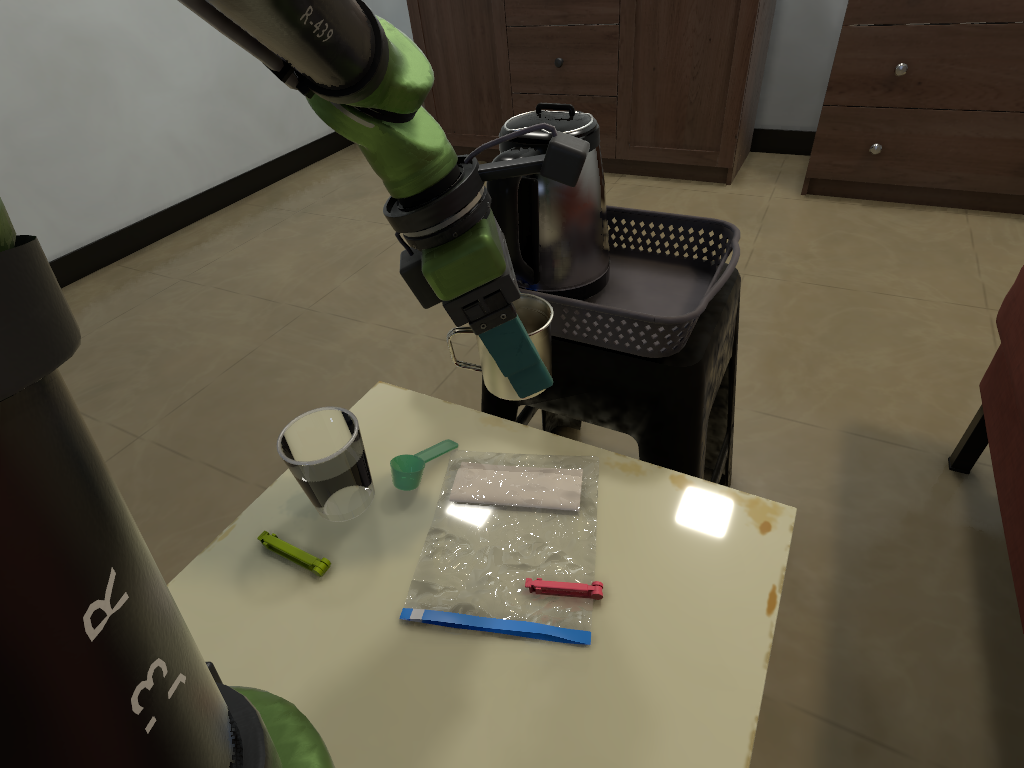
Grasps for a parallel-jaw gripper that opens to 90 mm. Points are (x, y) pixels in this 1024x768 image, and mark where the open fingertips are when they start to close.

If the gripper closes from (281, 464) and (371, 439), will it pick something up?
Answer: Yes

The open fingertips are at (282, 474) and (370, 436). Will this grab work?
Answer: Yes

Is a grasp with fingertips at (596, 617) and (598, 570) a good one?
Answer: Yes

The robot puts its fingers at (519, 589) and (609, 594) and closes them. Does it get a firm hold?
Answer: Yes

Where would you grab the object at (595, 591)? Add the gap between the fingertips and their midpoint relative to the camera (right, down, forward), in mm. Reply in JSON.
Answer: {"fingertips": [[563, 608], [565, 576]], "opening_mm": 31, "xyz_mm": [46, 185, 499]}

